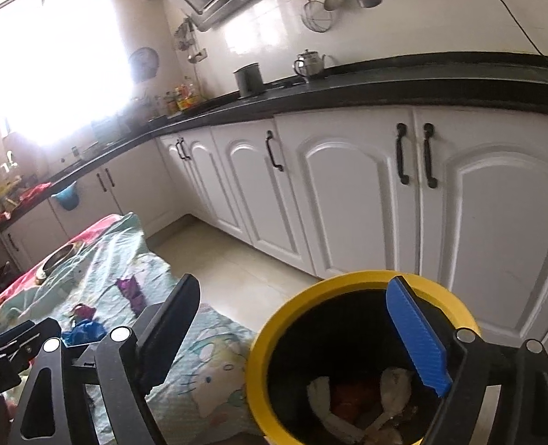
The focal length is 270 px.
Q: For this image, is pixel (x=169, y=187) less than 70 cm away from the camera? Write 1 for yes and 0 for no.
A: 0
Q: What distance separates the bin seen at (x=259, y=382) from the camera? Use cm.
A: 26.8 cm
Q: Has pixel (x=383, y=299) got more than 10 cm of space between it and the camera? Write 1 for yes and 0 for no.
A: 1
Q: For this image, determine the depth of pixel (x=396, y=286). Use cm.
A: 10.2 cm
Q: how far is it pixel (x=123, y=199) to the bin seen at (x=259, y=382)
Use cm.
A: 162.6 cm
